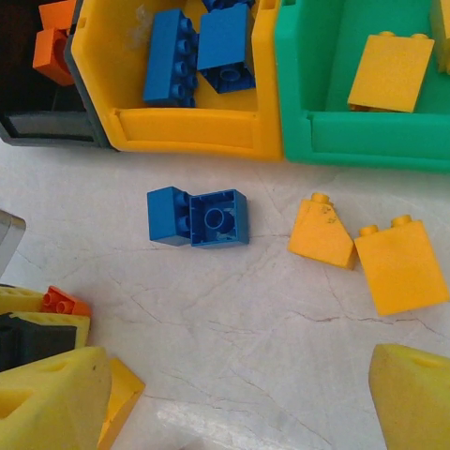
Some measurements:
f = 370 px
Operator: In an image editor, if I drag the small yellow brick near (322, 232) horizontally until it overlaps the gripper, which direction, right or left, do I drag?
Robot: left
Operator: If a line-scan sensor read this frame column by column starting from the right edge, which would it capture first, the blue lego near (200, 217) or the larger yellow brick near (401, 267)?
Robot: the larger yellow brick
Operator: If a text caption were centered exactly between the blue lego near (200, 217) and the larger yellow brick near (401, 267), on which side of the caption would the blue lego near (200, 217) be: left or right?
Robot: left
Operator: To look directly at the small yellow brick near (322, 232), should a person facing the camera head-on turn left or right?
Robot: left
